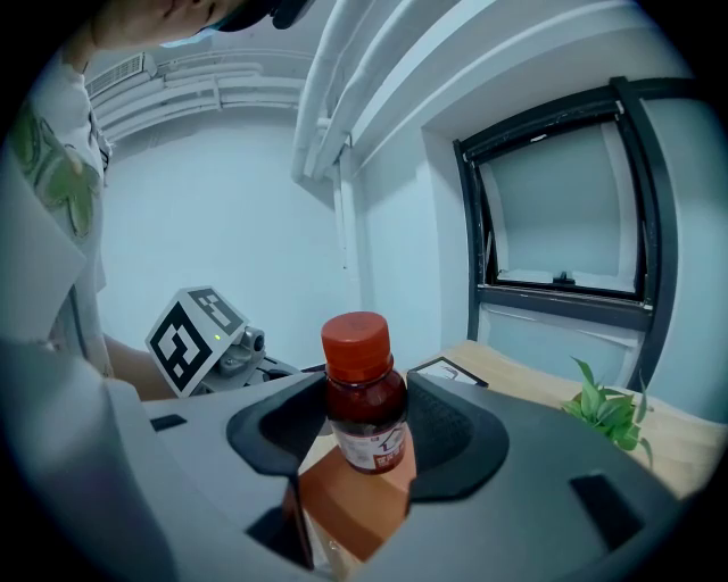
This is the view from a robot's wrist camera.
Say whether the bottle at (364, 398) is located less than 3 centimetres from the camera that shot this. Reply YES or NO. NO
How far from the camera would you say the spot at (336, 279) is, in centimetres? 174.0 centimetres.
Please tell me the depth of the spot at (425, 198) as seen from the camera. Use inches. 30.1 inches from the camera.
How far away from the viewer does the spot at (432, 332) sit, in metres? Estimated at 0.868 metres.
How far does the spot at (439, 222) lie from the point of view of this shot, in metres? It's about 0.748 metres away.
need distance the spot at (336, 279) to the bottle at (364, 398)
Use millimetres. About 1703 millimetres apart.
